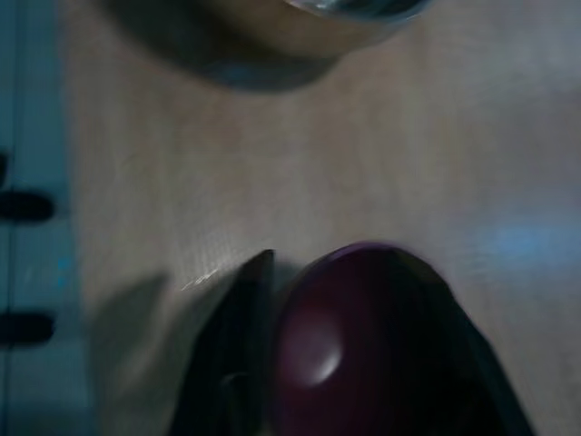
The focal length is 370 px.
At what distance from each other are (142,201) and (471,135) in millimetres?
253

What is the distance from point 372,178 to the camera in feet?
0.799

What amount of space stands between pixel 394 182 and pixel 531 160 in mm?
162

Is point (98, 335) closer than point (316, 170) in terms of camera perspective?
Yes

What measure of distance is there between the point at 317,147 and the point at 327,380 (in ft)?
0.443

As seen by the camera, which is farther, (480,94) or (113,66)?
(480,94)

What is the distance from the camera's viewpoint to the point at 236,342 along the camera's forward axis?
0.072m

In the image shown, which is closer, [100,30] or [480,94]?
[100,30]

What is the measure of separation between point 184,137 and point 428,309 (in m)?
0.160

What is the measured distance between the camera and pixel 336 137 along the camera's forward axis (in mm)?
236

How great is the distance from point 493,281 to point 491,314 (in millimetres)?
25

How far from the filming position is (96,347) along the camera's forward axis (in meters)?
0.168

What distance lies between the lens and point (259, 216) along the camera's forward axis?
0.208 metres

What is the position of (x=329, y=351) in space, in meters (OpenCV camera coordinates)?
(0.016, 0.057, 0.153)

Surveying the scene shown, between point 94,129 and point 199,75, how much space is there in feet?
0.207

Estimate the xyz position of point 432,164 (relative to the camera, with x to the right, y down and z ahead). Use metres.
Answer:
(0.103, -0.036, 0.269)

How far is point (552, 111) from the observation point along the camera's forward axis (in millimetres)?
352

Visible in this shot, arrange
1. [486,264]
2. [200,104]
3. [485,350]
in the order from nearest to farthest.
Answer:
[485,350], [200,104], [486,264]

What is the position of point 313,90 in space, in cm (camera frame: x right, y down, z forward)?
(1.4, -8.0, 23.7)

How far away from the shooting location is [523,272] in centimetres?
29.1

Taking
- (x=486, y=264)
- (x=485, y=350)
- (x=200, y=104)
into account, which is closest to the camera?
(x=485, y=350)

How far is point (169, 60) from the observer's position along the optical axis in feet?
0.655

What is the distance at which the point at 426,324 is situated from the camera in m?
0.081
